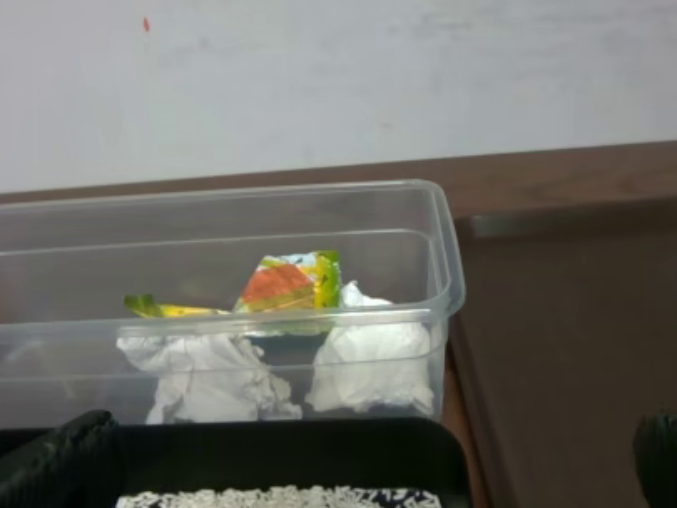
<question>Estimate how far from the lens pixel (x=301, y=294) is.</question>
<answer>32.0 centimetres.</answer>
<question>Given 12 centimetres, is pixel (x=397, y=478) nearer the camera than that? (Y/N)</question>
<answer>N.</answer>
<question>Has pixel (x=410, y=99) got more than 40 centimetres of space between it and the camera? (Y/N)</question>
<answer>Y.</answer>
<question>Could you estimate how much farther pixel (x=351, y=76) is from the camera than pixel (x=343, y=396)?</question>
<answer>29.0 centimetres.</answer>
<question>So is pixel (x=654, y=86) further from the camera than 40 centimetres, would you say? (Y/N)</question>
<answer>Y.</answer>
